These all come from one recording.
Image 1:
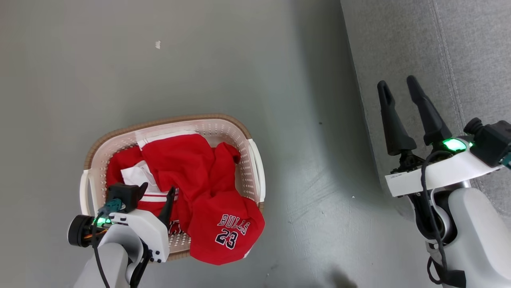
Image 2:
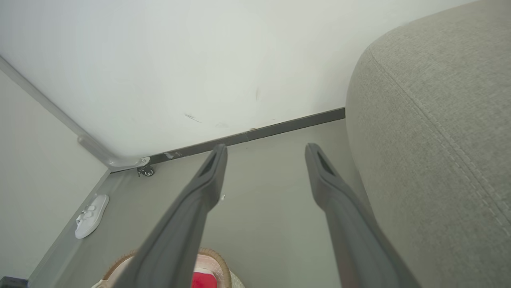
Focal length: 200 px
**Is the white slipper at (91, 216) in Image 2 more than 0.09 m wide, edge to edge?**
No.

